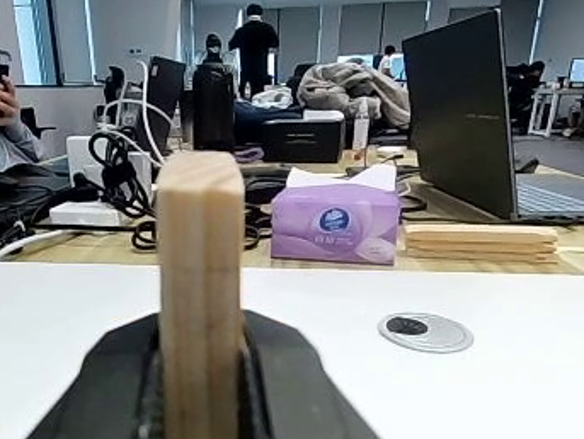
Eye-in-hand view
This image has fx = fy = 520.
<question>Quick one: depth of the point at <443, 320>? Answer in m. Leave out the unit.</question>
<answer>0.329</answer>
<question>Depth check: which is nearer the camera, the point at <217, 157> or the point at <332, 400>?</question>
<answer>point at <332, 400></answer>
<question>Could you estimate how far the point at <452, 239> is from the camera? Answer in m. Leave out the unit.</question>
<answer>0.501</answer>
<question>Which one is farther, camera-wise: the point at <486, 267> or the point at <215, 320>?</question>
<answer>point at <486, 267></answer>
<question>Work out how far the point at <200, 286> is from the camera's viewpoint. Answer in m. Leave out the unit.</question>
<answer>0.075</answer>
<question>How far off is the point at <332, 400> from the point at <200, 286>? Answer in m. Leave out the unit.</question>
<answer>0.025</answer>
